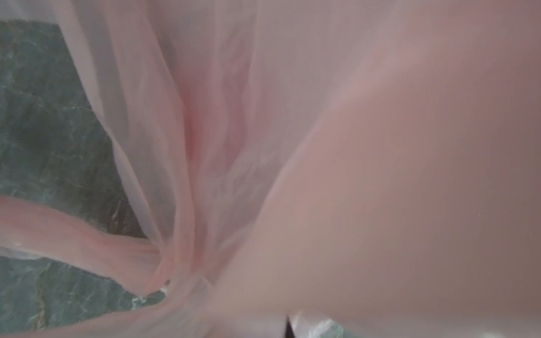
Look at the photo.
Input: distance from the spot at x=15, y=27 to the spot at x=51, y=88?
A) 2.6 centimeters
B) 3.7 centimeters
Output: A)
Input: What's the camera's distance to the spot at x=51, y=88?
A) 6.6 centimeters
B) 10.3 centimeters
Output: B)
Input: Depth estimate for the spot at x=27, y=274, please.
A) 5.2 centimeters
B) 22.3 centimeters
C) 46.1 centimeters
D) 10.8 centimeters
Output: D)
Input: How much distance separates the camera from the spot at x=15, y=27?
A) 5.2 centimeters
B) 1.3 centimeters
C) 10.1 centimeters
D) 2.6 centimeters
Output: C)
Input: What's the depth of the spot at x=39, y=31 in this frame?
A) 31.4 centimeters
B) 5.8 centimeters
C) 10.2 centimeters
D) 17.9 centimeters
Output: C)
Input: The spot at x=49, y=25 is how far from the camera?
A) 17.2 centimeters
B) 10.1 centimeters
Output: B)
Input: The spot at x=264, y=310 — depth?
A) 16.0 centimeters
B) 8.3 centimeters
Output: B)
